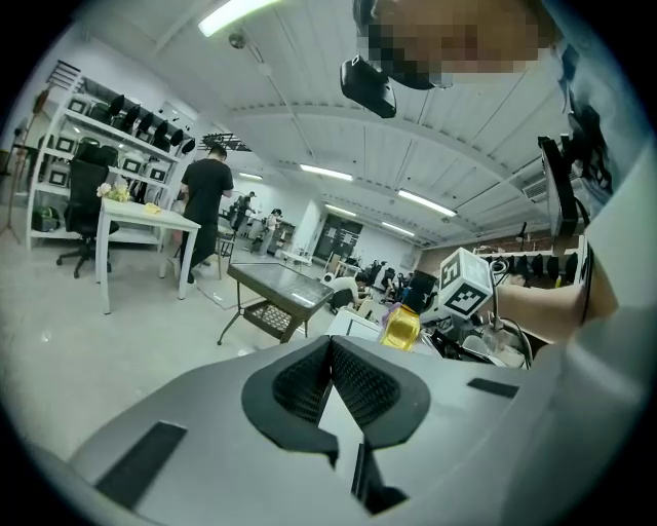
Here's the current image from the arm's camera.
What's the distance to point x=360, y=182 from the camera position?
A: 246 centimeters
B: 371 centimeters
B
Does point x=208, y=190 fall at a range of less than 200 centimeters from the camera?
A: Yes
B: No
A
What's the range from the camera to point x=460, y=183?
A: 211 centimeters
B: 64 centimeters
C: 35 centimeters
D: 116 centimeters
A
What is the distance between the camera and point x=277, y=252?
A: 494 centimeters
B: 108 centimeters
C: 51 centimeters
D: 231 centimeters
A
